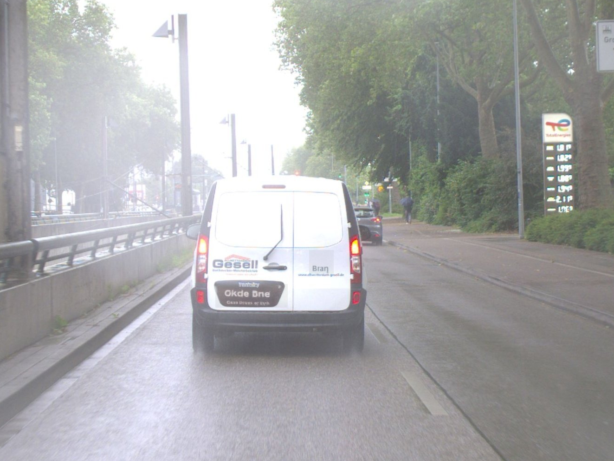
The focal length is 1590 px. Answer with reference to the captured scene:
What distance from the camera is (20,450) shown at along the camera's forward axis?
32.1 feet

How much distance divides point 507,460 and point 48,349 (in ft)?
21.2

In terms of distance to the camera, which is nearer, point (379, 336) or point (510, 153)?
point (379, 336)

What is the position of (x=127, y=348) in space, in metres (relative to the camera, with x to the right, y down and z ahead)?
(-1.67, 1.10, 14.86)

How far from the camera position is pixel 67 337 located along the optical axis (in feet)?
52.8

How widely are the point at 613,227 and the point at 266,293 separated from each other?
27.6 meters

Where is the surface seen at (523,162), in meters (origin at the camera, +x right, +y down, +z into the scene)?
(8.79, -2.75, 64.72)

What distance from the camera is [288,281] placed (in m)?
15.0

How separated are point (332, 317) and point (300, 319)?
31cm

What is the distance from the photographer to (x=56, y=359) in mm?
14053

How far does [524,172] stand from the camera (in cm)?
6517

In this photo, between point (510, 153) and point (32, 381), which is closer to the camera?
point (32, 381)

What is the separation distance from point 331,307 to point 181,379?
81.8 inches

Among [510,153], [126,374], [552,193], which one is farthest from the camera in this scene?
[510,153]

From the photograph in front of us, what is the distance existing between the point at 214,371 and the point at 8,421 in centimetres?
459

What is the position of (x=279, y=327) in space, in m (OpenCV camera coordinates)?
(-0.26, 0.91, 15.03)

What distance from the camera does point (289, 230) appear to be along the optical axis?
15044 millimetres

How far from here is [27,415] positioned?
11.4 m

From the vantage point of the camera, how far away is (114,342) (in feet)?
54.3

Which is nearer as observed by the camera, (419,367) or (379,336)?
(419,367)

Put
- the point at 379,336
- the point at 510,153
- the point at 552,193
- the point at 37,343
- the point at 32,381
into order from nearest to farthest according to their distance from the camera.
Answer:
the point at 32,381, the point at 37,343, the point at 379,336, the point at 552,193, the point at 510,153

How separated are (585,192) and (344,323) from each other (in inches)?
1599

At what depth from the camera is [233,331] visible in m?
14.9
